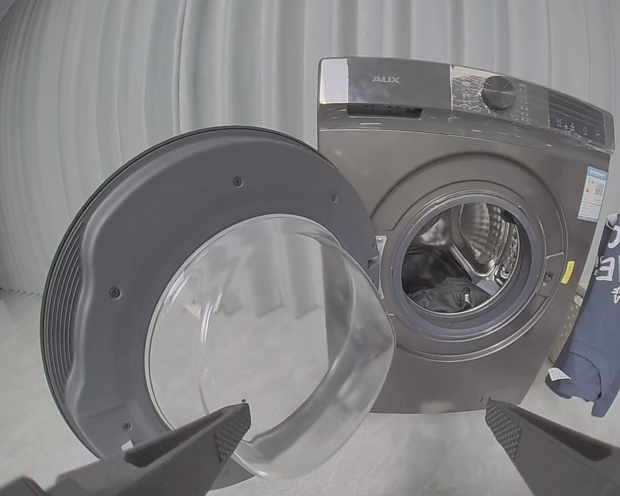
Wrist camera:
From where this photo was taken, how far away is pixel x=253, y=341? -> 26 centimetres
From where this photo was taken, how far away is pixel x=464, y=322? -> 49 centimetres
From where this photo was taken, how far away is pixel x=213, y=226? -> 21 centimetres
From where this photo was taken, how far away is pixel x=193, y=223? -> 20 centimetres
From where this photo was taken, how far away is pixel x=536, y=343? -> 42 centimetres
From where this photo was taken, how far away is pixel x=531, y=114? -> 29 centimetres
